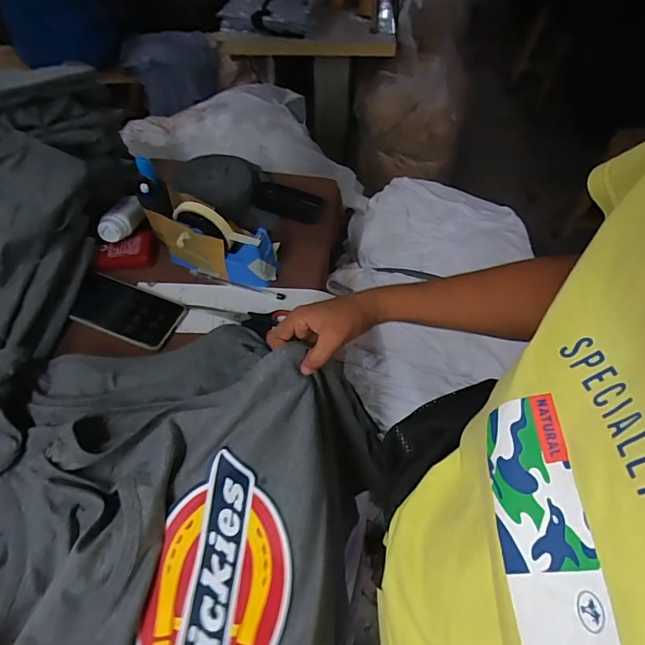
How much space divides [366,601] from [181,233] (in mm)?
1025

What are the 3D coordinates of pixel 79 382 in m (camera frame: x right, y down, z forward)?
(-0.272, 0.067, 0.470)

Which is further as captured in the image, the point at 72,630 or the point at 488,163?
the point at 488,163

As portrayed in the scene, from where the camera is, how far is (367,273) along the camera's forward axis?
0.785 metres

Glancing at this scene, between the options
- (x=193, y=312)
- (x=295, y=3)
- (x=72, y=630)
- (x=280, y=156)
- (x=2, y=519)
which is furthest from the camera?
(x=295, y=3)

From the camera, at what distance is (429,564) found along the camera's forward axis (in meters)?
0.283

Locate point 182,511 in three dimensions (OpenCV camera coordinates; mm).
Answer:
(-134, 181, 404)

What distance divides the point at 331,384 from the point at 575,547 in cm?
31.7

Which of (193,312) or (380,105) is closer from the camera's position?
(193,312)

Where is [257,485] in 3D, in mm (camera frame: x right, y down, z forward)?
(-64, 161, 416)

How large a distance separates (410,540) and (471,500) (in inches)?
2.49

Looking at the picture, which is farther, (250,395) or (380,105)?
(380,105)

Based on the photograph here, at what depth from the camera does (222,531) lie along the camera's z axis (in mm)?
403

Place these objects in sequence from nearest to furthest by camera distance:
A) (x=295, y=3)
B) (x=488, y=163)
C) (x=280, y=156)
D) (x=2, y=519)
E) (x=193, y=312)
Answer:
(x=2, y=519), (x=193, y=312), (x=280, y=156), (x=295, y=3), (x=488, y=163)

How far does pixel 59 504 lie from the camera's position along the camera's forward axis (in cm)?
42.0

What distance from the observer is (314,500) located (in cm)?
41.9

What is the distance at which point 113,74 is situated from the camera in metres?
1.518

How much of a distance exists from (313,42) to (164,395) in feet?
3.590

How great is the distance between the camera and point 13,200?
484mm

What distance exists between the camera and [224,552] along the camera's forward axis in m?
0.395

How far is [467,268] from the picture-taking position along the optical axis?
80.0cm

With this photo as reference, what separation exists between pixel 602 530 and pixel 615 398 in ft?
0.185

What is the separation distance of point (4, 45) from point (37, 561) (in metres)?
2.072
